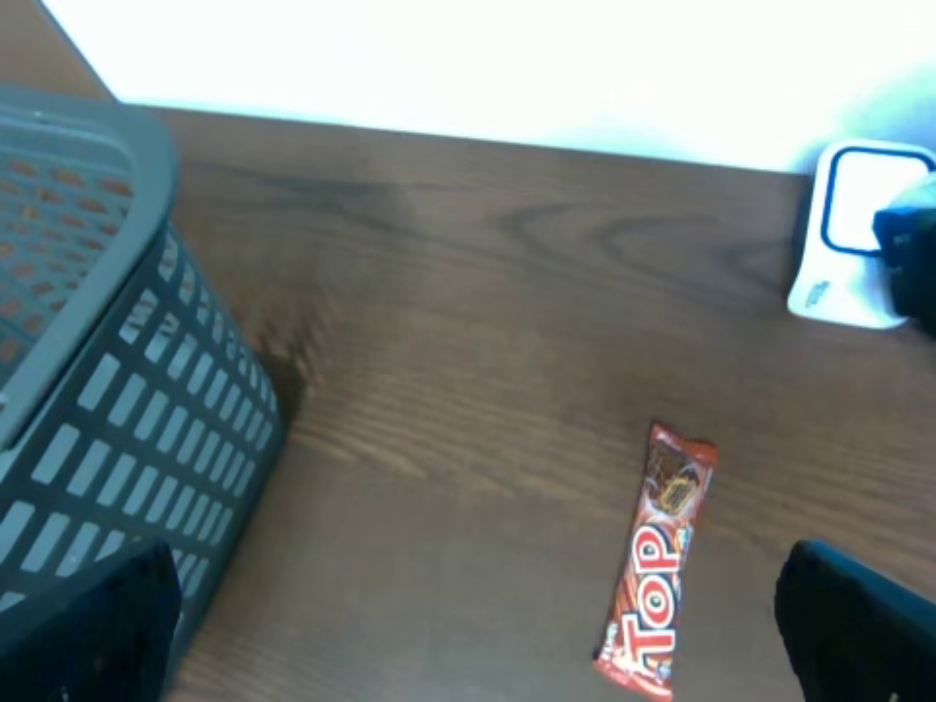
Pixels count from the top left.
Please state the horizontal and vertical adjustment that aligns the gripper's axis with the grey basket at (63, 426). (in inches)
In the gripper frame, pointing the fingers straight at the grey basket at (63, 426) calls for a shift of 7.1 in to the left and 3.1 in down.

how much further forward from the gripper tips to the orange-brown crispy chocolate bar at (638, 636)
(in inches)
It's 8.8 in.

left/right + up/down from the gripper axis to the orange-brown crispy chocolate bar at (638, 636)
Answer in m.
It's 0.111 m to the right and 0.284 m down in the gripper's frame.

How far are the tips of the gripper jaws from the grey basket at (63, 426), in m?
Around 0.254 m to the grey basket at (63, 426).

